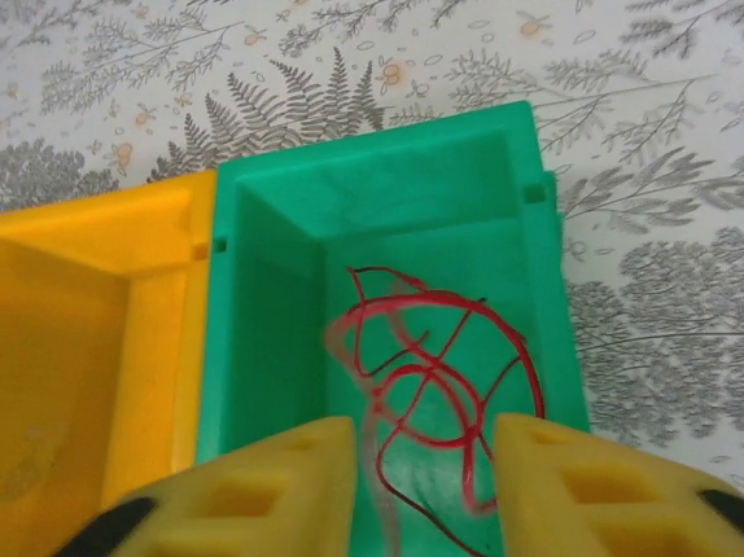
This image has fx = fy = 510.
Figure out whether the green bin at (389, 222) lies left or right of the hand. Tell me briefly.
With the gripper as reference, the green bin at (389, 222) sits to the left.
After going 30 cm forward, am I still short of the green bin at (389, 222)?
no
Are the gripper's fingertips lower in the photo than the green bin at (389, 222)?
Yes.
